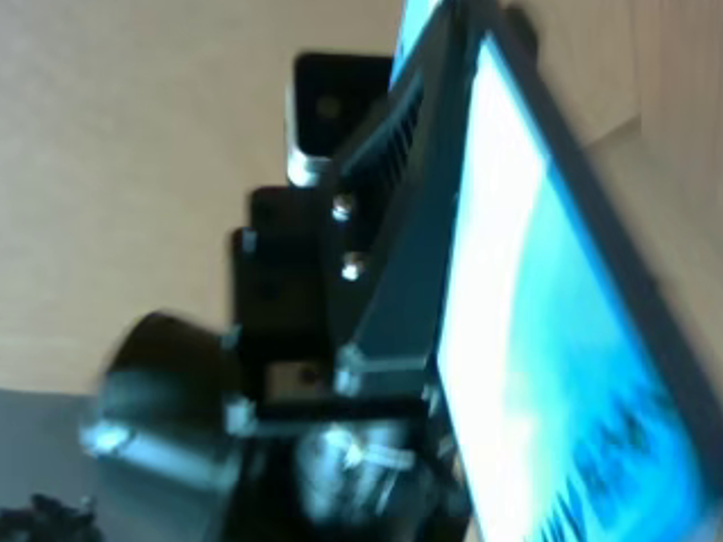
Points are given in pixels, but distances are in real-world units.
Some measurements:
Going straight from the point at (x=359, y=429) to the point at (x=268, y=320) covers 3 cm.
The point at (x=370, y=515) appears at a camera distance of 22 cm.
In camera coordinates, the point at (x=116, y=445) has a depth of 23 cm.
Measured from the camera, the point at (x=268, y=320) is 18 cm away.
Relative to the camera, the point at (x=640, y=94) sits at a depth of 84 cm.
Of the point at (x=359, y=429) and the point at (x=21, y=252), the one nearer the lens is the point at (x=359, y=429).
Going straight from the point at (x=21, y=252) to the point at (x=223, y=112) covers 21 cm.
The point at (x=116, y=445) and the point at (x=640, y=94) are 78 cm apart.
